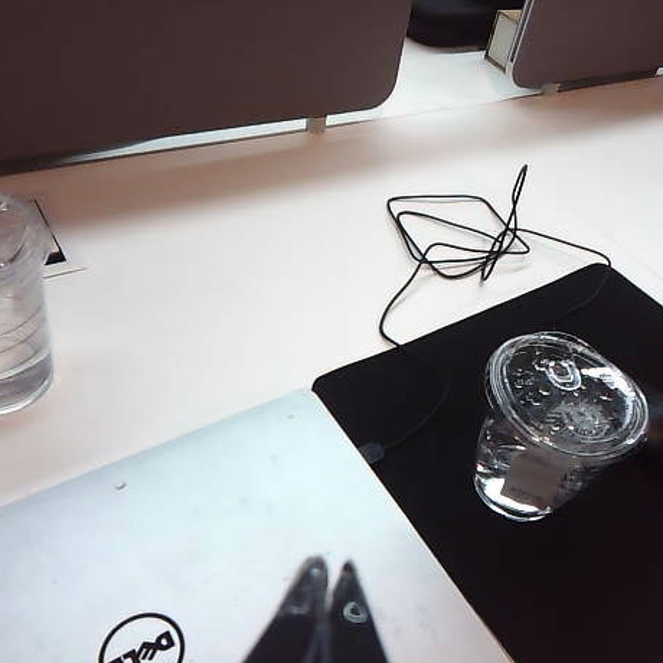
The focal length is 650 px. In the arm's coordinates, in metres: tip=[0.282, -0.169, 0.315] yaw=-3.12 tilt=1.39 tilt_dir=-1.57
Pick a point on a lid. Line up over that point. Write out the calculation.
Lid: at (567, 399)
Going straight down, the gripper lands: below the picture
Error right in the picture ≈ 0.133 m
Error up in the picture ≈ 0.220 m
Picture right, in the arm's axes = (cos(yaw), sin(yaw)) = (cos(-3.12), sin(-3.12)) = (-1.000, -0.022)
Picture up, in the arm's axes = (-sin(yaw), cos(yaw)) = (0.022, -1.000)
Move = error right * picture right + error up * picture up = 0.133 * (-1.000, -0.022) + 0.220 * (0.022, -1.000) = (-0.128, -0.223) m
Target = tip + move = (0.282, -0.169) + (-0.128, -0.223) = (0.154, -0.392) m
Distance to move = sqrt((-0.128)^2 + (-0.223)^2) = 0.257 m
Lined up already (within 0.02 m)? 0.257 >= 0.02, so no
